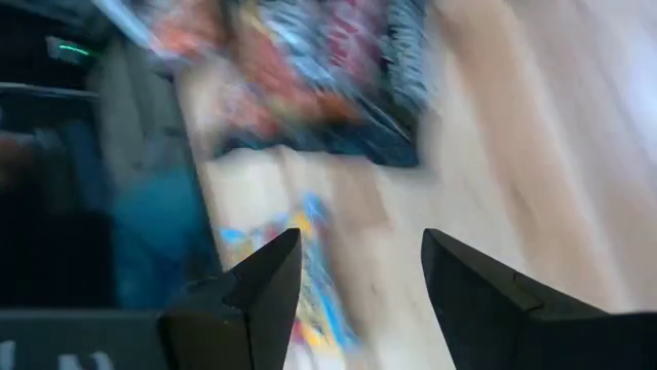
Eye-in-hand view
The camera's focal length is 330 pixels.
depth from camera for pixel (x=641, y=294)
Give it in m. Leave out the unit.
=> 0.185
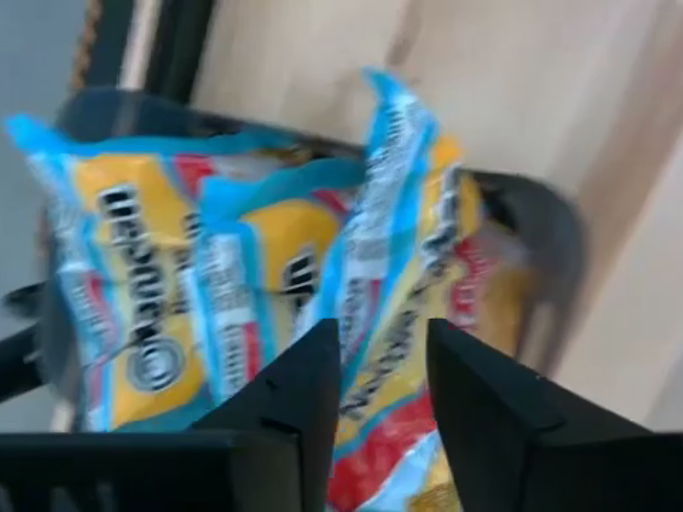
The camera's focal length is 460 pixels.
depth from camera for pixel (x=171, y=73)
Give it in m. Leave out the unit.
=> 0.242
